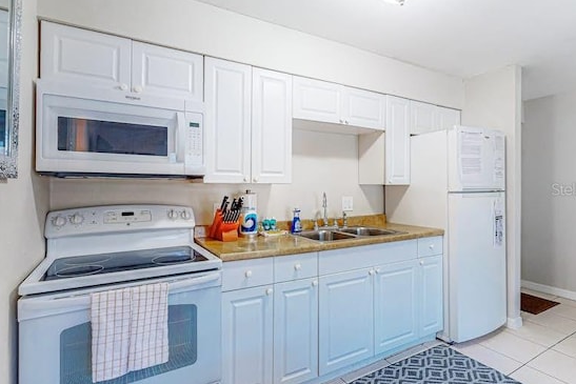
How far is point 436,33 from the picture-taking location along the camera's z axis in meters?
2.18

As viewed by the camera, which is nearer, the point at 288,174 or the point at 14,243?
the point at 14,243

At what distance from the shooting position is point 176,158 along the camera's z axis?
5.41ft

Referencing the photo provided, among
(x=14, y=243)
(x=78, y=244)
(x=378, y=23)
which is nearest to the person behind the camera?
(x=14, y=243)

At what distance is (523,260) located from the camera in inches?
154

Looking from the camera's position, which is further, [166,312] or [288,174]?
[288,174]

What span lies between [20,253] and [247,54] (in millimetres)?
1583

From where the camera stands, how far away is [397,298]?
2226mm

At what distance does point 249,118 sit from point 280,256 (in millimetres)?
905

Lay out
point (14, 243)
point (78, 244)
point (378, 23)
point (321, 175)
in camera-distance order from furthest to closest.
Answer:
1. point (321, 175)
2. point (378, 23)
3. point (78, 244)
4. point (14, 243)

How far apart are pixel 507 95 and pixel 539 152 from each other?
1483mm

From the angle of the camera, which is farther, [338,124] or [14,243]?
[338,124]

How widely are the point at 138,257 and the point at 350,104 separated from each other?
1.81 metres

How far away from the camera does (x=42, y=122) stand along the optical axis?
136 cm

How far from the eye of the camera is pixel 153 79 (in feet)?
5.57

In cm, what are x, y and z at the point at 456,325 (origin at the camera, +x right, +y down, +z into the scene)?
(131, 104, 239)

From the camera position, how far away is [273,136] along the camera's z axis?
2.07 metres

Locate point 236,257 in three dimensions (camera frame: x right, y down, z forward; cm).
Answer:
(-27, 34, 160)

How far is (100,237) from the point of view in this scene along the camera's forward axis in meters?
1.69

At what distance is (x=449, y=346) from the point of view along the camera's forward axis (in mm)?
2411

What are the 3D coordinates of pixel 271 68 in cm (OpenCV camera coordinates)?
(-11, -83, 204)

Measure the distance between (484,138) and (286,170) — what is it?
1.68m

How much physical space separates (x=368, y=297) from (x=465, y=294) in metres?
0.93
